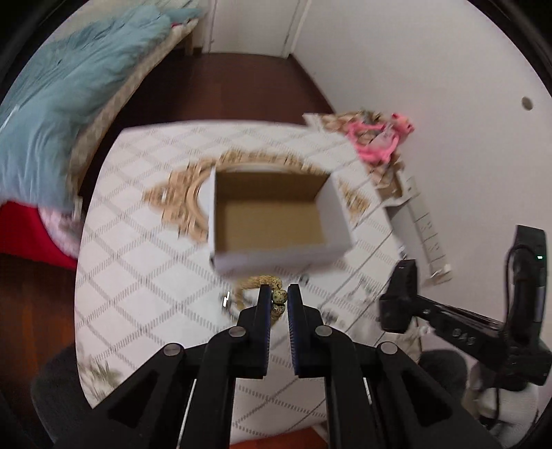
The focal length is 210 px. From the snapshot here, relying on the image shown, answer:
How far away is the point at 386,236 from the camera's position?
375mm

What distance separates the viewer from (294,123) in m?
1.186

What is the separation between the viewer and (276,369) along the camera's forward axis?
0.782 feet

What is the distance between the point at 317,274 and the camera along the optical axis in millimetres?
309

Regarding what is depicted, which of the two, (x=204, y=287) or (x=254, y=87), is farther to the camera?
(x=254, y=87)

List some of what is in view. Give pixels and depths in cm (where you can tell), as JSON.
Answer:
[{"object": "blue blanket", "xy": [69, 86]}, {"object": "round table", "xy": [138, 276], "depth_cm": 24.3}, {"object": "beige beaded bracelet", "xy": [257, 282]}, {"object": "open white cardboard box", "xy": [276, 221], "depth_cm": 32.8}]

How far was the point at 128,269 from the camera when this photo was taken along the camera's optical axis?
0.242m

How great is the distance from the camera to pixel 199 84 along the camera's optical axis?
1.187 meters

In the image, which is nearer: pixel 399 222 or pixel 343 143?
pixel 343 143

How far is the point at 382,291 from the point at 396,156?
70.1 cm

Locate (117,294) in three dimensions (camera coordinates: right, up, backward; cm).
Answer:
(-22.3, -8.3, -22.3)

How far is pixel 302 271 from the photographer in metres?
0.306

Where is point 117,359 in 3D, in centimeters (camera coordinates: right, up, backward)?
(-21.5, -16.7, -18.6)

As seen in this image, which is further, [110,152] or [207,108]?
[207,108]

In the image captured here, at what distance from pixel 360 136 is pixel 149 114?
1191 millimetres

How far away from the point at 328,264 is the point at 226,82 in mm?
1579

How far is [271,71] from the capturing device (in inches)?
59.21

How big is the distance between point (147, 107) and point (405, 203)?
1.556m
